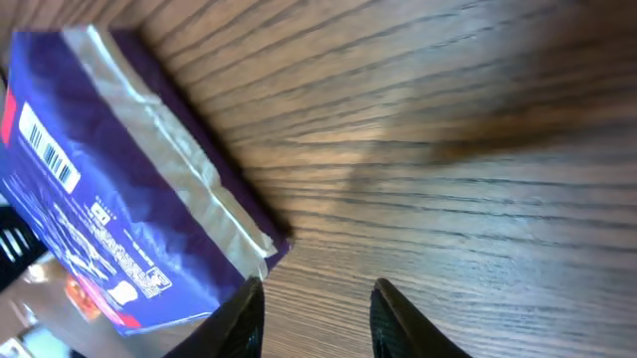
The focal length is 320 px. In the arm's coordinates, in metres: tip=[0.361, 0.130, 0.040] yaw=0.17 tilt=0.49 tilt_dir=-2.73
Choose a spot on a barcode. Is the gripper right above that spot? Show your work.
Barcode: at (50, 152)
Where the gripper would land: (369, 210)
Offset right in the picture ≈ -0.132 m
Offset up in the picture ≈ 0.016 m
Picture right, in the arm's axes = (cos(yaw), sin(yaw)) = (cos(0.17), sin(0.17)) = (0.986, 0.169)
Picture up, in the arm's axes = (-sin(yaw), cos(yaw)) = (-0.169, 0.986)
Move = offset right × picture right + offset up × picture up = -0.132 × (0.986, 0.169) + 0.016 × (-0.169, 0.986) = (-0.133, -0.007) m
Goal = tip + move = (0.361, 0.130) + (-0.133, -0.007) = (0.228, 0.123) m
Length of the move = √((-0.133)² + (-0.007)²) = 0.133 m
Lined up (within 0.02 m)? 0.133 ≥ 0.02, so no
